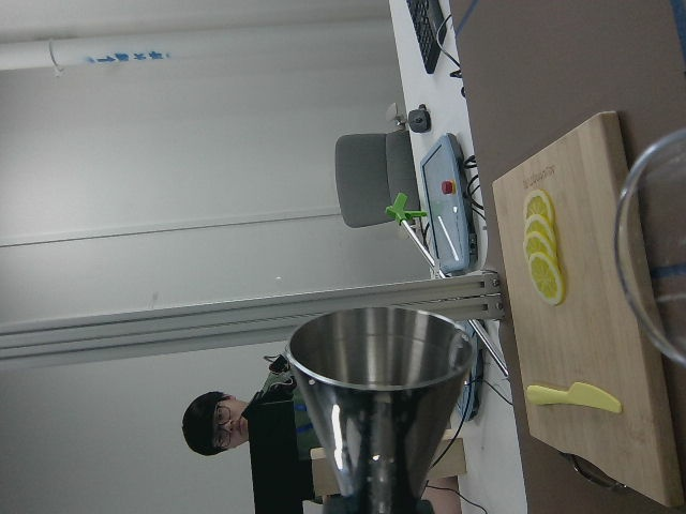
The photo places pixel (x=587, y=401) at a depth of 0.485 m.
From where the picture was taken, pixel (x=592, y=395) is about 0.477 m away.
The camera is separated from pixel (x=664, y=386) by 0.404 m.
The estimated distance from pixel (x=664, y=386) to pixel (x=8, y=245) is 2.836 m.
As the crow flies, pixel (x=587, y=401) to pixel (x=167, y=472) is 2.406 m.
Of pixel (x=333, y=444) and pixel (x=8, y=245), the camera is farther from pixel (x=8, y=245).
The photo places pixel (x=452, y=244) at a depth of 1.114 m.
